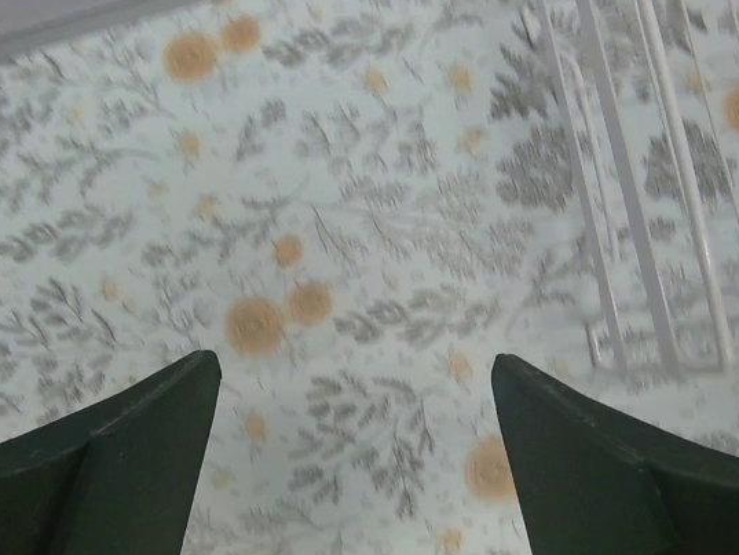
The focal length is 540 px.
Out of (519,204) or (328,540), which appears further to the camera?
(519,204)

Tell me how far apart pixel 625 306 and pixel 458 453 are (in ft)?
0.464

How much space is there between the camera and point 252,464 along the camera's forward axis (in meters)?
0.346

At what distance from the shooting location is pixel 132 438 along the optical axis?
9.4cm

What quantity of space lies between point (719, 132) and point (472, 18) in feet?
0.592

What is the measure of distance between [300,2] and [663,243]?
301mm

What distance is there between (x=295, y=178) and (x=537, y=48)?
188 millimetres

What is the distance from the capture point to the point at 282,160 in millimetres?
377

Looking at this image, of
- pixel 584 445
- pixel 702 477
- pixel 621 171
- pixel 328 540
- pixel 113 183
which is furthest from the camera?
pixel 113 183

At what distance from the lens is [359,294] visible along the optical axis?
358mm

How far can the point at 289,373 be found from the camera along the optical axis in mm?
353

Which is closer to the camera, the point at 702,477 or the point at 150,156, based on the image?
the point at 702,477

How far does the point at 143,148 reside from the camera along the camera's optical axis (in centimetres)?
38.6

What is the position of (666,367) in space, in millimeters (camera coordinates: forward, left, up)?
(337, -186, -56)

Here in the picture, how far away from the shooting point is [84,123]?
1.290ft

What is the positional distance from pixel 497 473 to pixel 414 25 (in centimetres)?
30.7

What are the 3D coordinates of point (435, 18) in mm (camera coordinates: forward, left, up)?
(385, -46, 181)

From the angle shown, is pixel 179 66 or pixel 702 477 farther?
pixel 179 66

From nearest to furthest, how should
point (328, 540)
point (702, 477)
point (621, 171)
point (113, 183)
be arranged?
point (702, 477) < point (328, 540) < point (621, 171) < point (113, 183)

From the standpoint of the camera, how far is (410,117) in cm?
37.5

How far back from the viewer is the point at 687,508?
0.207 feet

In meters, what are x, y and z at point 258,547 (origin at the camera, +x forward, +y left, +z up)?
(0.337, 0.072, -0.173)

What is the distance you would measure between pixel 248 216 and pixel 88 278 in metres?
0.122
